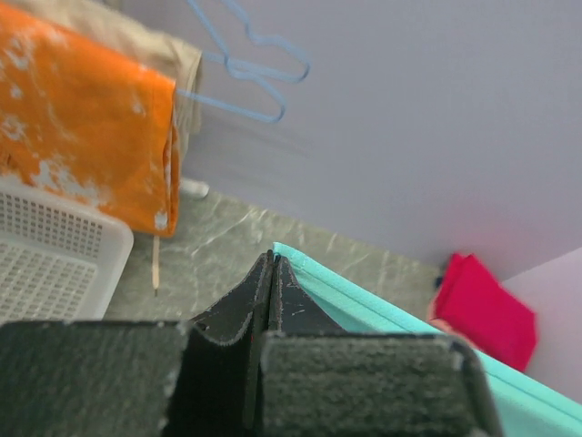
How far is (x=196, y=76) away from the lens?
0.42m

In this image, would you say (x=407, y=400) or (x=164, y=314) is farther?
(x=164, y=314)

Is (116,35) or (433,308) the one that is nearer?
(116,35)

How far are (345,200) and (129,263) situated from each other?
1.428 feet

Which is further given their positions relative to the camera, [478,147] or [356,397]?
[478,147]

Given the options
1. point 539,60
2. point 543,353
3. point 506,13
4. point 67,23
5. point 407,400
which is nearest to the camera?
point 407,400

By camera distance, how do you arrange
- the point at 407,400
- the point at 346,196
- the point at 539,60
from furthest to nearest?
1. the point at 346,196
2. the point at 539,60
3. the point at 407,400

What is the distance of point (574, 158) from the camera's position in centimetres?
61.7

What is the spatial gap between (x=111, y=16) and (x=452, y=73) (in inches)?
17.84

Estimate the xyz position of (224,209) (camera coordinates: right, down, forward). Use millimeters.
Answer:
(-137, -23, 745)

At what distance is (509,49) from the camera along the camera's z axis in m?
0.48

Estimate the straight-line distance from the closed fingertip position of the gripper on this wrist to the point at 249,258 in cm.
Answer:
57.0

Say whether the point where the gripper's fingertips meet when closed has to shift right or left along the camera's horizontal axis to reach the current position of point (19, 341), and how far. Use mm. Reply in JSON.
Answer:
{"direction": "left", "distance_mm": 19}

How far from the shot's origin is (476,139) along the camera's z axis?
1.982 feet

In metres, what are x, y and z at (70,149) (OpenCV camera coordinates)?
(-0.272, -0.088, 0.437)

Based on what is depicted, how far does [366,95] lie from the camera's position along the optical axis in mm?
555

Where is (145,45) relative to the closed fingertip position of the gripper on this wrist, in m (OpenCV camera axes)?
(-0.153, -0.211, 0.240)

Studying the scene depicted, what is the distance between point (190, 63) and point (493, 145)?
1.676 ft

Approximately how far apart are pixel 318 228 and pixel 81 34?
1.896 ft

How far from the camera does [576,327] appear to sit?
2.529ft

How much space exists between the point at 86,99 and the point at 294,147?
0.35 metres

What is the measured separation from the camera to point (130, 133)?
16.04 inches

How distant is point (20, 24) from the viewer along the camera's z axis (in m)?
0.35

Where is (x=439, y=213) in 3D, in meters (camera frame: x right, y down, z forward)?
(0.323, -0.016, 0.765)

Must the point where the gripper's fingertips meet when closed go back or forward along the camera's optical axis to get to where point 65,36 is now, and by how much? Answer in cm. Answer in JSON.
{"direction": "forward", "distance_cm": 20.7}

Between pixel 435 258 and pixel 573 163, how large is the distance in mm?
364

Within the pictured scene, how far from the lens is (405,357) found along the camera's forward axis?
3.2cm
